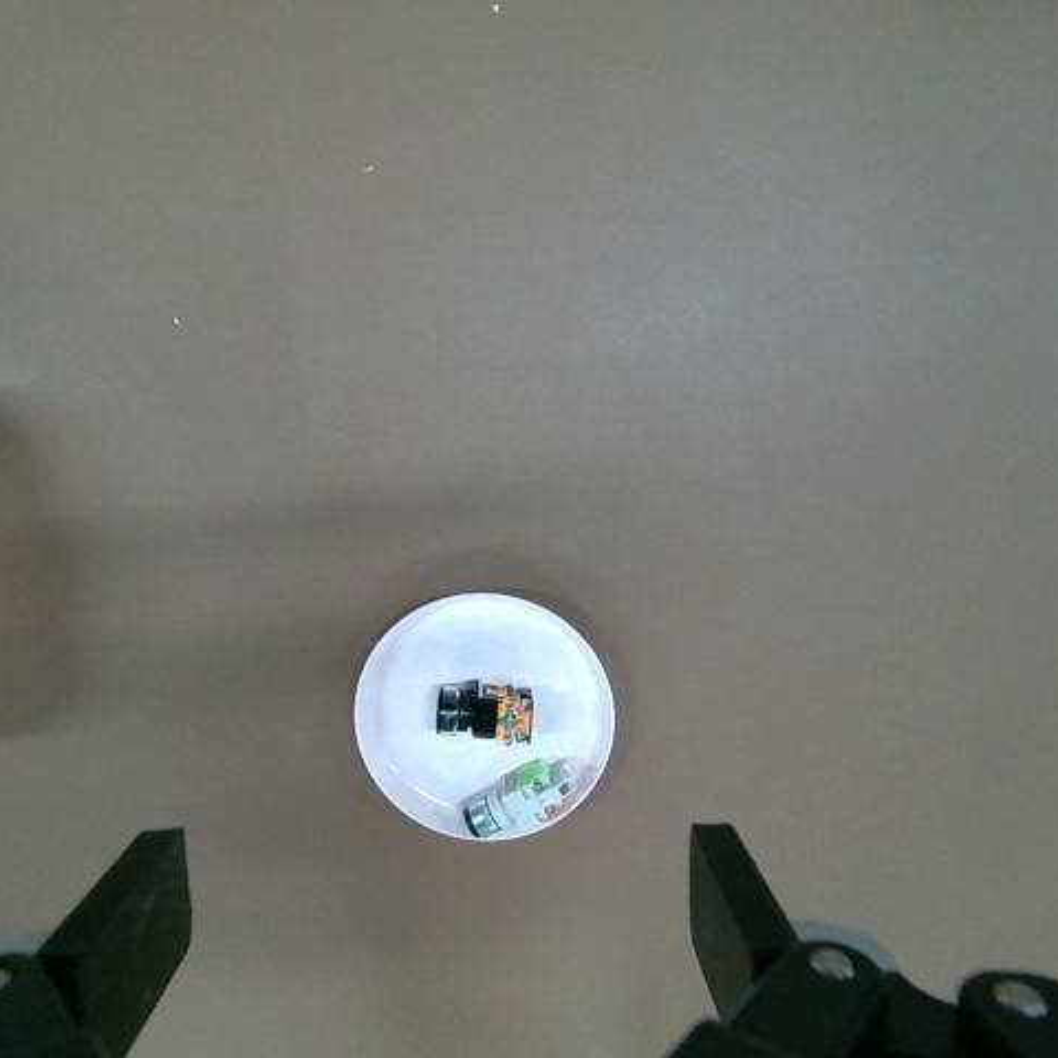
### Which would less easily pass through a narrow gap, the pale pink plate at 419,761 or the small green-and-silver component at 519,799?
the pale pink plate

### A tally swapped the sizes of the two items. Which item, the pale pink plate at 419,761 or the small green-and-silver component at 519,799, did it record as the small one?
the pale pink plate

